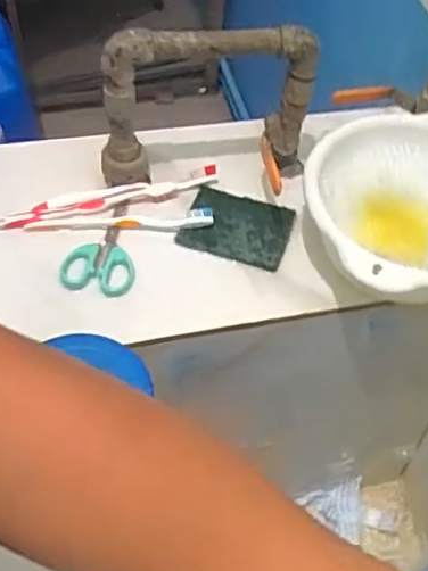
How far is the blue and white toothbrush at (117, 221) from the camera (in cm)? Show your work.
Edges: (25, 230), (213, 218)
True size across the line of sight ≈ 18.0 cm
Apparent size = √((213 - 25)² + (230 - 218)²) = 188 px
Focal length ≈ 680 px
Depth = focal length · true size / apparent size = 680 · 18.0 / 188 = 65.1 cm
